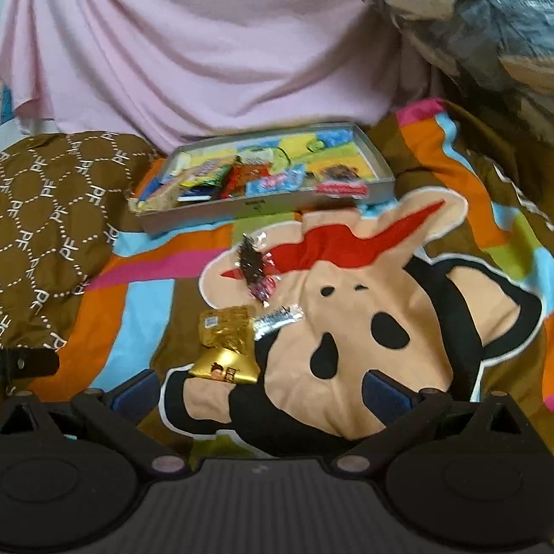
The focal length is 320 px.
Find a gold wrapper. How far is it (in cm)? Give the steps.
Pixel: (219, 364)
Opposite edges: (197, 360), (260, 371)
Apparent size = sqrt((260 - 197)**2 + (371 - 360)**2) = 64 px
Physical size ~ 6.0 cm
Depth = focal length * physical size / apparent size = 320 * 6.0 / 64 = 30.0 cm
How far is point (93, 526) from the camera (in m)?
0.032
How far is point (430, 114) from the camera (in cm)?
36.8
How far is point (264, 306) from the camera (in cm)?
33.4
